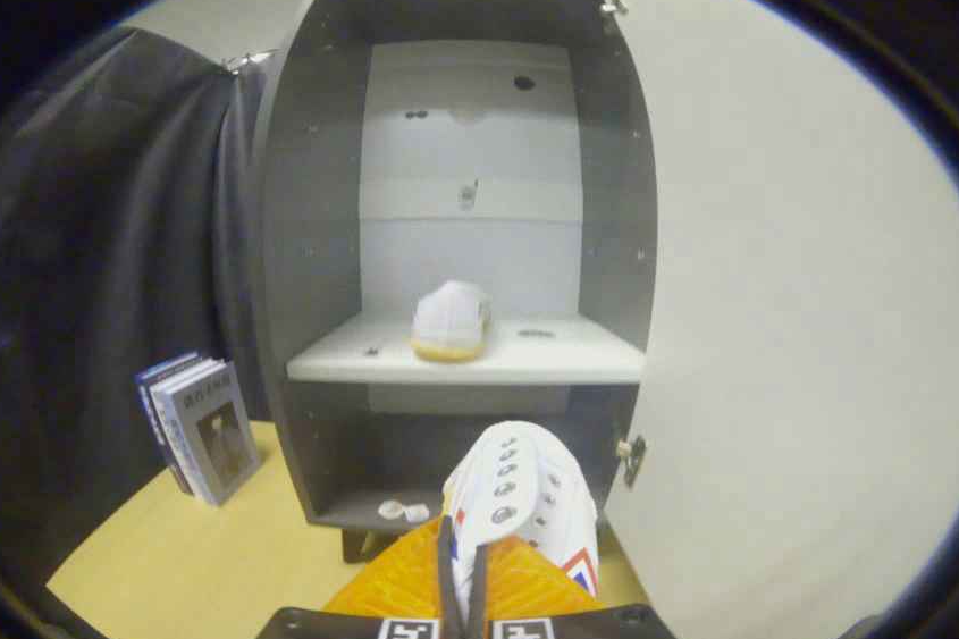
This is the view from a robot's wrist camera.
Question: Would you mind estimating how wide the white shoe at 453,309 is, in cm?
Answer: 6.5

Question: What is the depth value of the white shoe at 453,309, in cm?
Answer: 30.3

